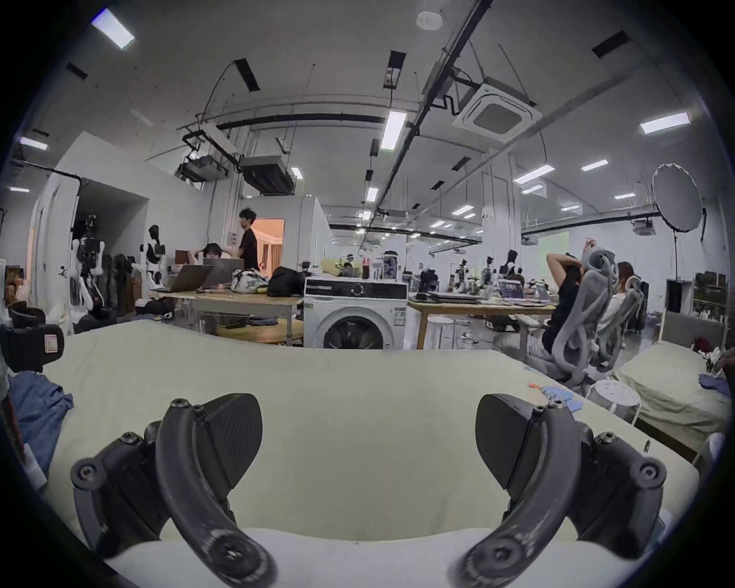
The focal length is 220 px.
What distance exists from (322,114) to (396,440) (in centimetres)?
436.7

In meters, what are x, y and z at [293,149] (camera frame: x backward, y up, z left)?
(-5.928, 4.807, 2.453)

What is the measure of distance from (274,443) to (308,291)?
92.0cm

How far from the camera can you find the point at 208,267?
1.185 meters

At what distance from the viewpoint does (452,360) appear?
80.4cm

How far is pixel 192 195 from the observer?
4.036 metres

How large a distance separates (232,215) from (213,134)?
9.354ft

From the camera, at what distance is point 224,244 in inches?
196.41

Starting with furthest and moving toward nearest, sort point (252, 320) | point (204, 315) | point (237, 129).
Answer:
point (237, 129) → point (252, 320) → point (204, 315)

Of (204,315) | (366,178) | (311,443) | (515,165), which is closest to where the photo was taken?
(311,443)

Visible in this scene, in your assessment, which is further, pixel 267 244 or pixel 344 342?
pixel 267 244

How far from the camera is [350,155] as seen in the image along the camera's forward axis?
6.643m

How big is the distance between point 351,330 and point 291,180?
577.8 centimetres

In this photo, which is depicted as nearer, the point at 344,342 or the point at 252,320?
the point at 344,342

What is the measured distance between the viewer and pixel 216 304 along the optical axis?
1154 mm

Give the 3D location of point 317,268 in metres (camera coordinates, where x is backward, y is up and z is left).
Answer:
(-6.815, 0.837, 1.607)

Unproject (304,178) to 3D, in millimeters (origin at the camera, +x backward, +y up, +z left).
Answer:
(-7684, 4602, 2507)

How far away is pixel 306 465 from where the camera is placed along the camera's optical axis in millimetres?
272

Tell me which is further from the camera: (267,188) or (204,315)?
(267,188)

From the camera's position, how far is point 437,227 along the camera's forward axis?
833.0cm

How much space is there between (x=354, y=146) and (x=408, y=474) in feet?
25.401

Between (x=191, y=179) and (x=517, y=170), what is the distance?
10005 mm

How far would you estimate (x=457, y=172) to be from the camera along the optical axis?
23.314ft
